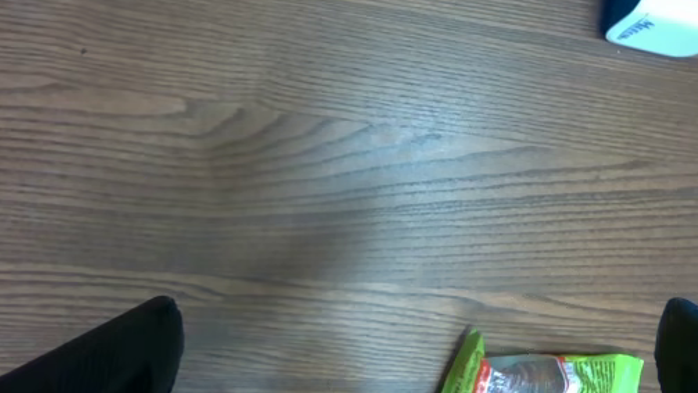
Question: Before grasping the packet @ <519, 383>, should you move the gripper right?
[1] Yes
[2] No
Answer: 1

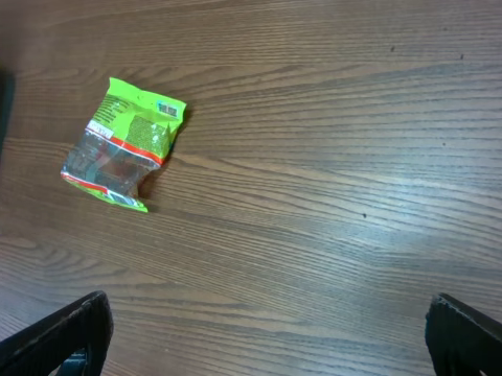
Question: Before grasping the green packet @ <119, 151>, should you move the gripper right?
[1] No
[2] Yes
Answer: 1

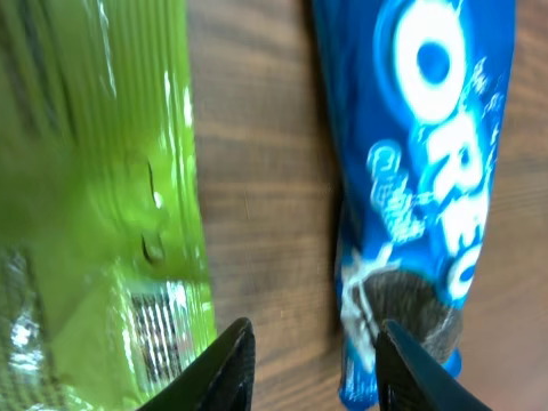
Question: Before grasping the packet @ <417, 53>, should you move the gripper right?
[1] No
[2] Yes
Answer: 2

